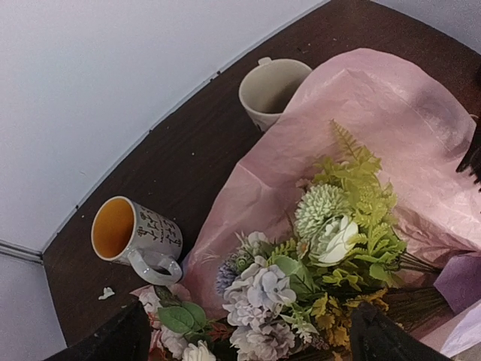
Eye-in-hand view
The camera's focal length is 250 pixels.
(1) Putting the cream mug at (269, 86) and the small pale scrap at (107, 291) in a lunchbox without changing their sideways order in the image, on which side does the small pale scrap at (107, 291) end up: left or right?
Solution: left
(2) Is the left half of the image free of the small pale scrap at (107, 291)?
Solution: no
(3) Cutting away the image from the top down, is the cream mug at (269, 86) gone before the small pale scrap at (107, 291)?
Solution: yes
